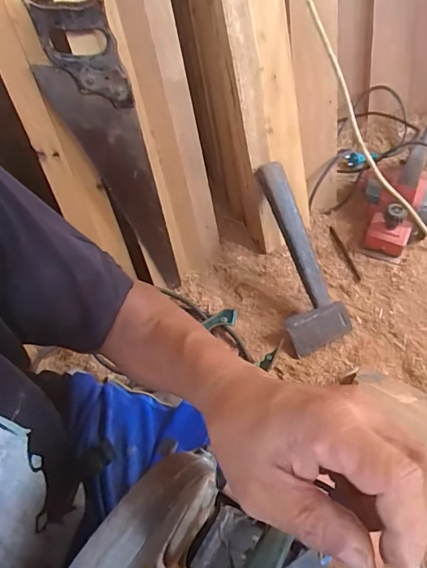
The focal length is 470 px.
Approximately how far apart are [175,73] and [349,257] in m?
0.486

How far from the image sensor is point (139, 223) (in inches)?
30.78

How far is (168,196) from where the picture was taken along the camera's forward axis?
0.796m

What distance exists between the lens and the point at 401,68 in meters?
1.214

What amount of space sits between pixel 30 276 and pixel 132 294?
9.6 cm

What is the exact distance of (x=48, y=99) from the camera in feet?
2.083

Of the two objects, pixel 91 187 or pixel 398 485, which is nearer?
pixel 398 485

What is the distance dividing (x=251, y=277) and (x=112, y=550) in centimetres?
68.6

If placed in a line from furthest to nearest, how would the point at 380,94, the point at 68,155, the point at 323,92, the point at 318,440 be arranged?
the point at 380,94 > the point at 323,92 > the point at 68,155 > the point at 318,440

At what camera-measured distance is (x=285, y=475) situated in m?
0.233

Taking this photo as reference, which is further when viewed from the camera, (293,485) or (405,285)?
(405,285)

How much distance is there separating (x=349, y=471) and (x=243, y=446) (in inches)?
2.35

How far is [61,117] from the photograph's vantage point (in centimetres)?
65.5

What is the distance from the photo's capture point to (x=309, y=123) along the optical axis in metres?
0.885

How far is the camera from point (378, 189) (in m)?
0.926

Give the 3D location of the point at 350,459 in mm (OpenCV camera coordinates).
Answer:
(62, 79, 207)

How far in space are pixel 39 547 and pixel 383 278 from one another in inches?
29.16

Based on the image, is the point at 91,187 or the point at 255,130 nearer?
the point at 91,187

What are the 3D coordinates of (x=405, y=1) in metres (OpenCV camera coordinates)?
(0.466, -0.685, 1.124)

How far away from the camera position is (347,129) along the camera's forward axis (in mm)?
1141

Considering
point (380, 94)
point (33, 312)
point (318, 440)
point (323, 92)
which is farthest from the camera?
point (380, 94)

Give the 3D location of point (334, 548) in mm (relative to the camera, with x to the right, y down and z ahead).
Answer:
(56, 123, 213)

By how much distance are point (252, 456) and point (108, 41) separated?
563 mm
